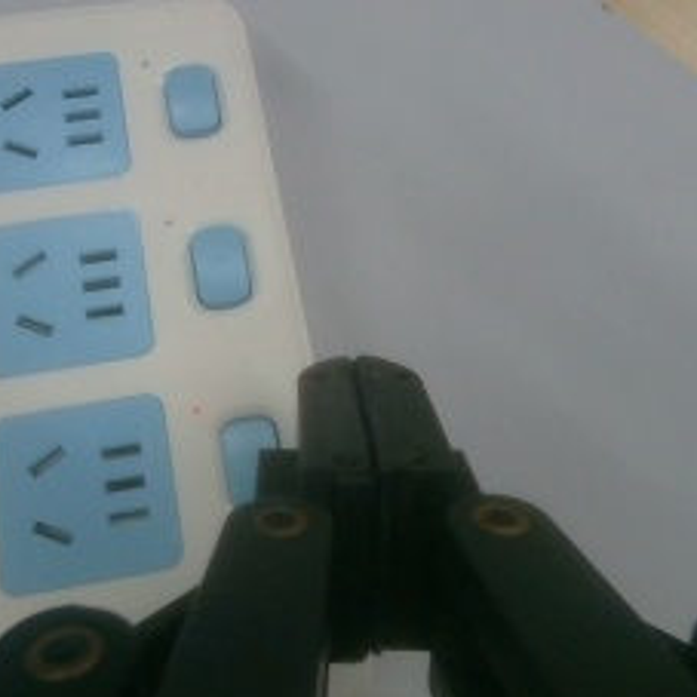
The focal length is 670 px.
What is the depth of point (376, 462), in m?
0.08
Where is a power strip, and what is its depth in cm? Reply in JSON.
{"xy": [133, 342], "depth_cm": 13.7}
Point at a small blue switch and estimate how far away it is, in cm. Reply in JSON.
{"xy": [191, 84], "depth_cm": 15.3}
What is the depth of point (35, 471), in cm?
12.8
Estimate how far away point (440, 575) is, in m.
0.07
